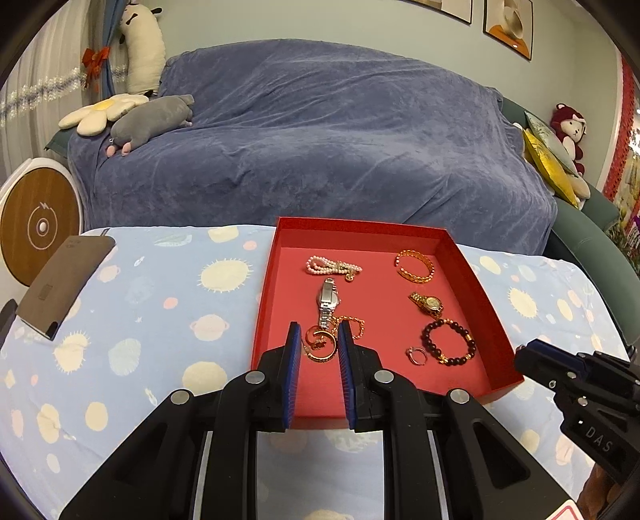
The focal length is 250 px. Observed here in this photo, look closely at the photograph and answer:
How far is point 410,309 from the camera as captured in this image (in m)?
0.279

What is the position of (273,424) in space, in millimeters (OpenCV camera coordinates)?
(-14, 46, 62)

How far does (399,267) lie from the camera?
33.0 cm

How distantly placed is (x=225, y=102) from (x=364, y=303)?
3.958ft

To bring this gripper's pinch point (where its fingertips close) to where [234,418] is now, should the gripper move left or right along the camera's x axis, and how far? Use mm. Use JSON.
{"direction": "left", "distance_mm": 23}

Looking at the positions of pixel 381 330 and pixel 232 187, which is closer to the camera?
pixel 381 330

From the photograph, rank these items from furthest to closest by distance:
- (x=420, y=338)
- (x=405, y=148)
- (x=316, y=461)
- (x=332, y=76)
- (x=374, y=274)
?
(x=332, y=76) → (x=405, y=148) → (x=374, y=274) → (x=420, y=338) → (x=316, y=461)

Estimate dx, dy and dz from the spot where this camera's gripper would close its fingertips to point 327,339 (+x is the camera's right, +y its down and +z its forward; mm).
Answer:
(6, 36, 111)

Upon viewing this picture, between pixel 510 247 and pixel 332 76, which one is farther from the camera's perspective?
pixel 332 76

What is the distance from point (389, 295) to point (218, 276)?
0.211 metres

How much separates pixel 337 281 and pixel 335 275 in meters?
0.011

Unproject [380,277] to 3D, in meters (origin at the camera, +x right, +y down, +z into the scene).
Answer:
(0.076, 0.012, 0.314)

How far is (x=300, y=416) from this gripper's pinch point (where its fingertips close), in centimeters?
6.4

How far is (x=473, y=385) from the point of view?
20.3cm

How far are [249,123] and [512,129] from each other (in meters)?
1.475

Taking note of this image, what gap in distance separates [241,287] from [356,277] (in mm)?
142

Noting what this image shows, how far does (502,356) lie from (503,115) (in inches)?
65.40

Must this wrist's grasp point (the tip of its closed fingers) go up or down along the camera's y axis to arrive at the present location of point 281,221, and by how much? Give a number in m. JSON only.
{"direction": "up", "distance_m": 0.096}

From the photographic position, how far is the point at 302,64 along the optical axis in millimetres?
875

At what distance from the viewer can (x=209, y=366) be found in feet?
0.670

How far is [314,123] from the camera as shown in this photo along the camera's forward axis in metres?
0.918

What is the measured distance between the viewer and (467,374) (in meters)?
0.213

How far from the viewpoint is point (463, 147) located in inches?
36.32

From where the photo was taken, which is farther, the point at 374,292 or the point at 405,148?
the point at 405,148

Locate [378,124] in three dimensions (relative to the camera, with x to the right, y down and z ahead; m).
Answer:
(0.249, -0.633, 0.938)

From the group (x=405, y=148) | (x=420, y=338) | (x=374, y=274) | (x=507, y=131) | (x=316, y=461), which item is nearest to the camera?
(x=316, y=461)

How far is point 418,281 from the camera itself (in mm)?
309
